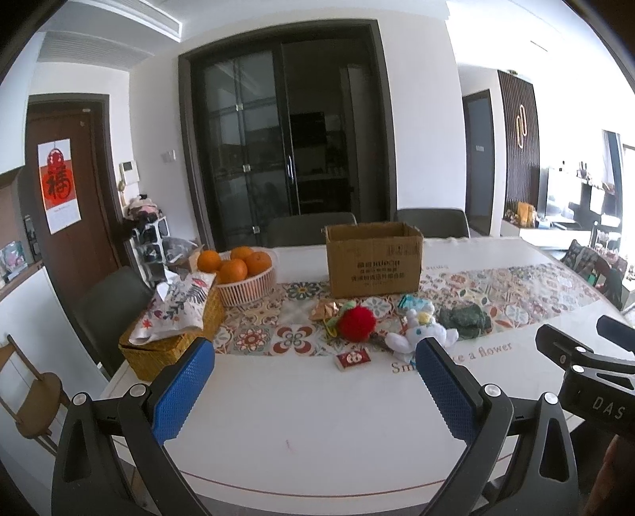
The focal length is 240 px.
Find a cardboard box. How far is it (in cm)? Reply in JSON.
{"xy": [373, 258], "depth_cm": 55.8}
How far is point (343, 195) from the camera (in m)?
2.128
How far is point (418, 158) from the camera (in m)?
1.503
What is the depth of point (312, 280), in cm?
72.0
